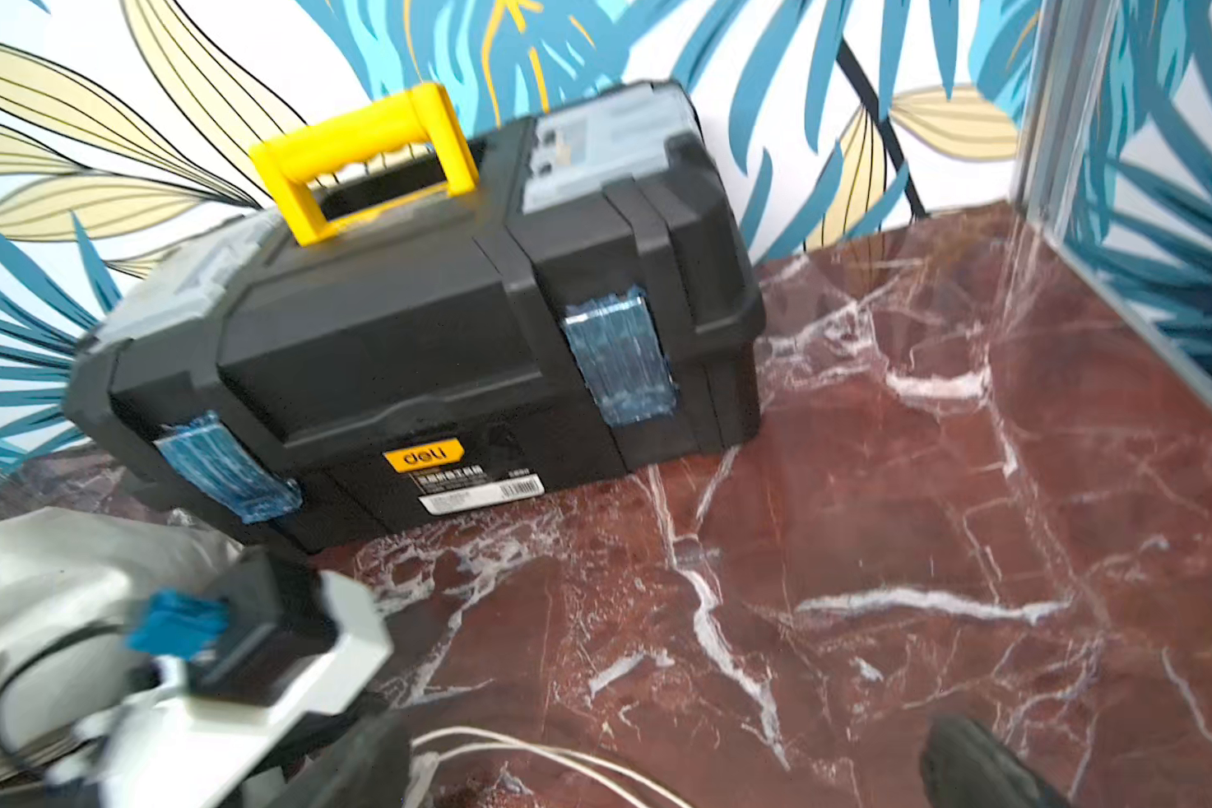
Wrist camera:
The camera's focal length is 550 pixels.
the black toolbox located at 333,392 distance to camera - 13 in
